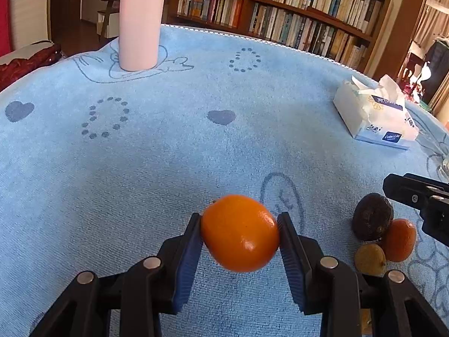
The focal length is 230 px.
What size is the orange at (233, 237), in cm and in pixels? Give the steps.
Physical size: about 3.6 cm
Opposite edges: (210, 253), (270, 213)
Apparent size = sqrt((270 - 210)^2 + (253 - 213)^2) = 72 px
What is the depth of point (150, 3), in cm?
24.0
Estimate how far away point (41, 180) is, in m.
0.14
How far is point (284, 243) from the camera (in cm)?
10.1
